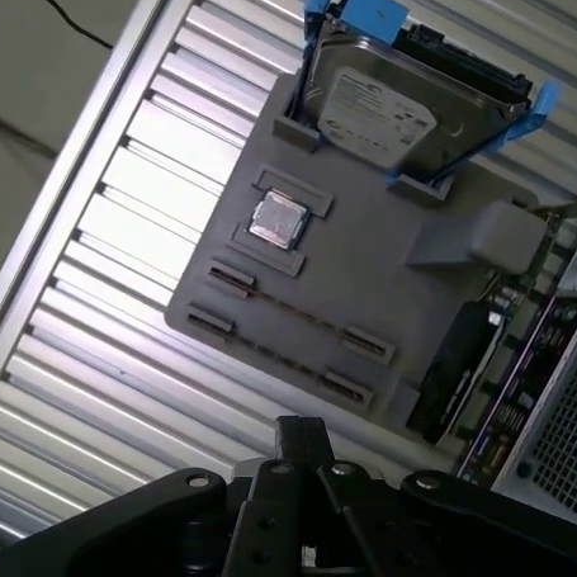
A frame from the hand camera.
Measured side to side, is the processor chip larger than 1 cm? True or false?
True.
The processor chip is how far from the camera? (Unit: cm) Just the number.
35.5
